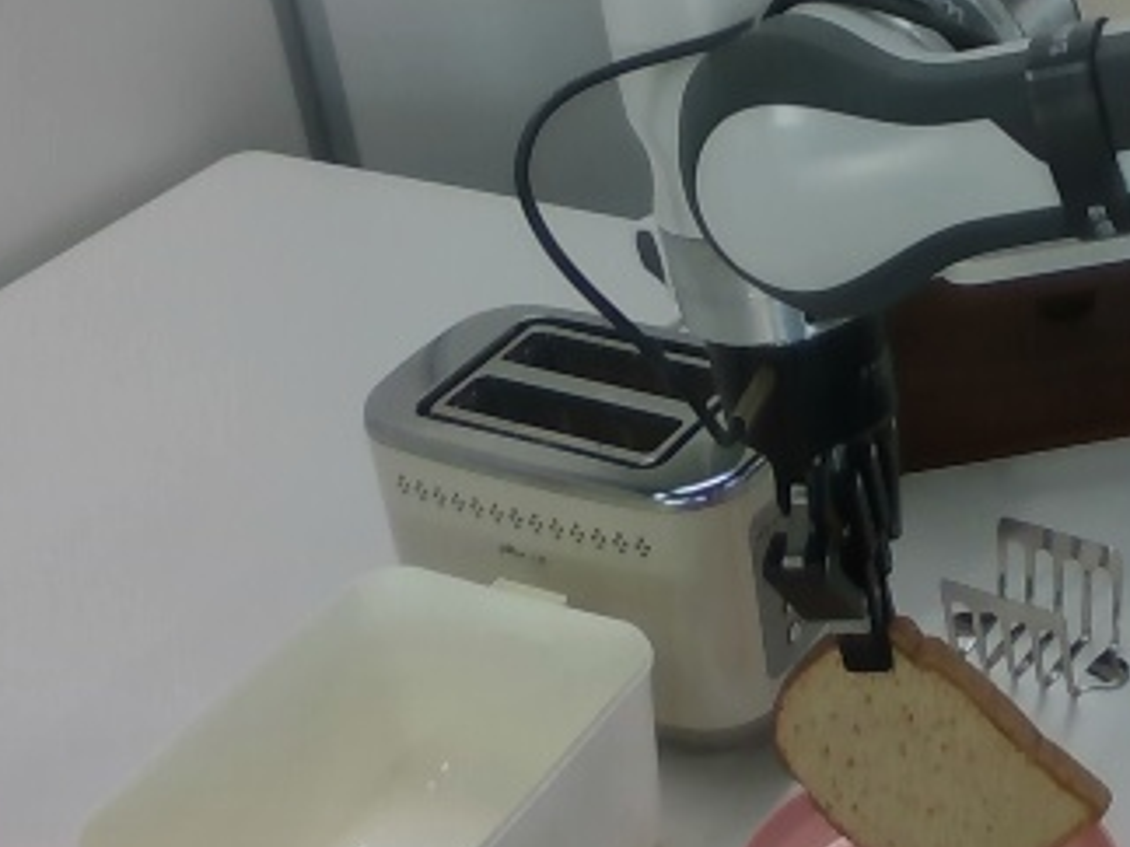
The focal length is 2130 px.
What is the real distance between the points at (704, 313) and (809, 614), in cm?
14.5
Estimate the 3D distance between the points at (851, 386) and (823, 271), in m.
0.169
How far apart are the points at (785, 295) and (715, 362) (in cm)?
16.0
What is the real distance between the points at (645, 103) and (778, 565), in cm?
19.5
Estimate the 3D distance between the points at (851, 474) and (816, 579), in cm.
5.2
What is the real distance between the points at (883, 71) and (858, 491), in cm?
26.1
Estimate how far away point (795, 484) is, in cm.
87.0
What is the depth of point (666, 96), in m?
0.787
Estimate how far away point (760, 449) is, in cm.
86.8
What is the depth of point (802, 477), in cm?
86.7
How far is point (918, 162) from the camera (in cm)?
66.2
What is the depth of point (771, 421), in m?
0.858
